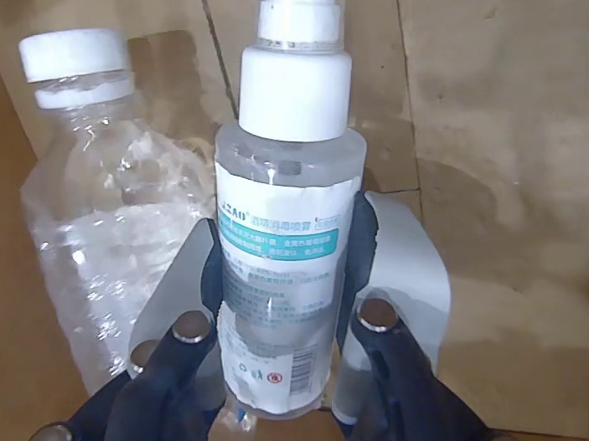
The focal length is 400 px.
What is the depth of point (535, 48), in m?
0.102
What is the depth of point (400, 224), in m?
0.099
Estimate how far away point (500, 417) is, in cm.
16.1
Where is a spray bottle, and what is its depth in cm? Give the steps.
Pixel: (291, 160)
Edge pixels: (216, 146), (362, 168)
Size in the image = √((362 − 216)² + (168 − 146)²) = 148 px
Physical size ≈ 3.5 cm
Depth = focal length × physical size ÷ size in the image = 400 × 3.5 ÷ 148 = 9.5 cm
